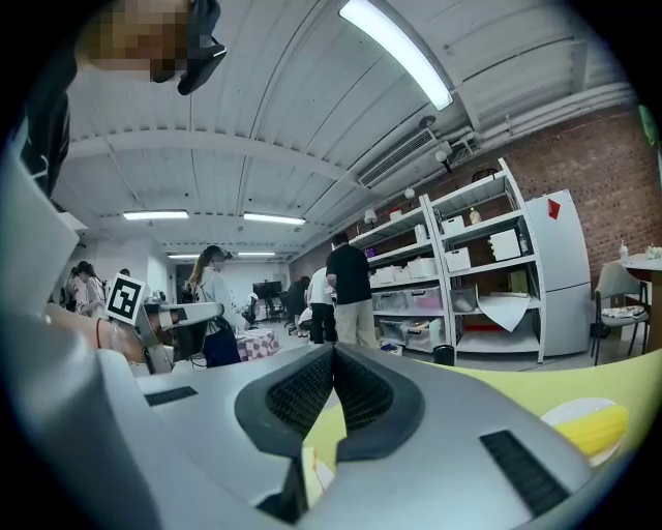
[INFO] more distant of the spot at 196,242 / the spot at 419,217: the spot at 196,242
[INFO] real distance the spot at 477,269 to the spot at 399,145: 6.4 feet
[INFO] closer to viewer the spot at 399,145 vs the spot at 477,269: the spot at 477,269
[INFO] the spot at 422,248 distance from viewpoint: 6.5 feet
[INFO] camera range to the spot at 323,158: 6.9 feet
